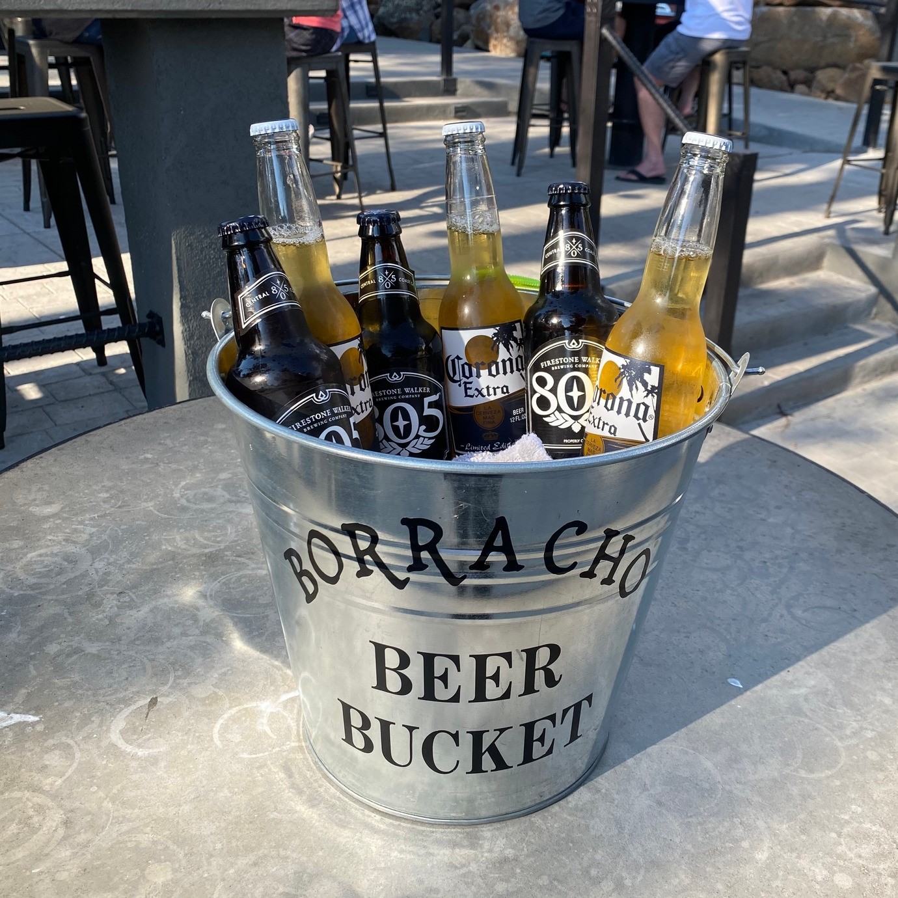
I'm curious how wide the silver beer bucket seen at (459, 606) is. (Unit: inches) Answer: 11.4
What's the brown glass bottle seen at (567, 324)'s width in inches? Answer: 2.1
I'm about to grab the corona extra bottle seen at (479, 307). How wide is it in inches? Answer: 2.0
Which is the more distant of the bucket rim and the corona extra bottle seen at (479, 307)? Answer: corona extra bottle
What's the physical length of the bucket rim in inches? Answer: 9.4
Which sits further from the lens, the silver beer bucket seen at (459, 606) or the brown glass bottle seen at (567, 324)? Answer: brown glass bottle
